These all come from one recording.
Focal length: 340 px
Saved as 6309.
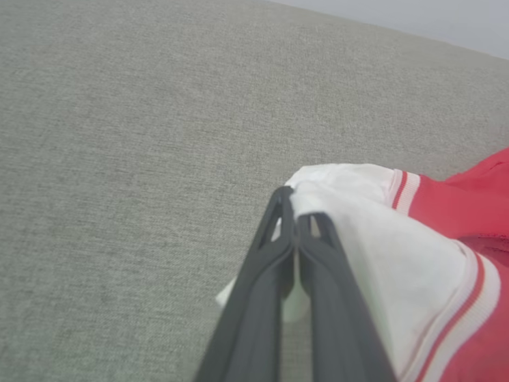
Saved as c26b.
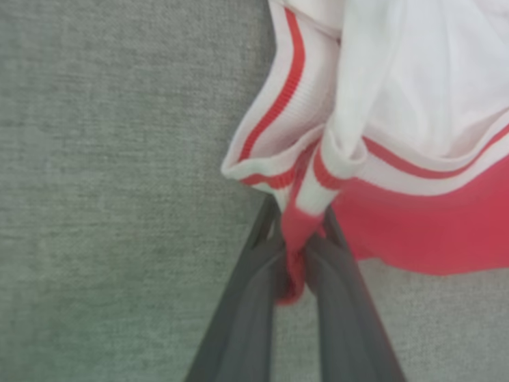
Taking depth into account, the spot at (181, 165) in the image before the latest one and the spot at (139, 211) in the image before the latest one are 4 centimeters apart.
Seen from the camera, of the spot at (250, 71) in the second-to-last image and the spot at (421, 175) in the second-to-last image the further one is the spot at (250, 71) in the second-to-last image.
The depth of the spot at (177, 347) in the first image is 16 centimeters.
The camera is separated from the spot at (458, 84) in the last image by 11 centimeters.
